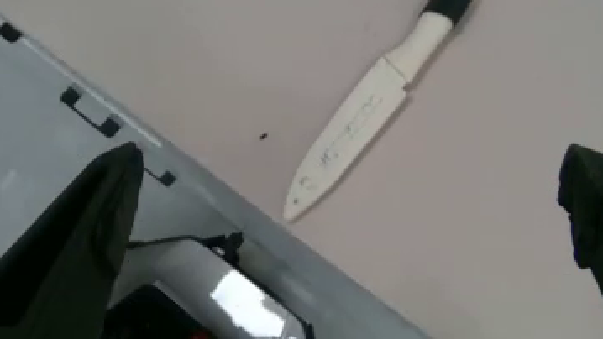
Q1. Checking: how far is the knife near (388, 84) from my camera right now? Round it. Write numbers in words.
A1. Twelve inches.

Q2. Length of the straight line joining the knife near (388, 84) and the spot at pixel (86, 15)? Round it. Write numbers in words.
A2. Eight inches.

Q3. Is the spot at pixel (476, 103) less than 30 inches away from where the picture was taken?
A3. Yes.

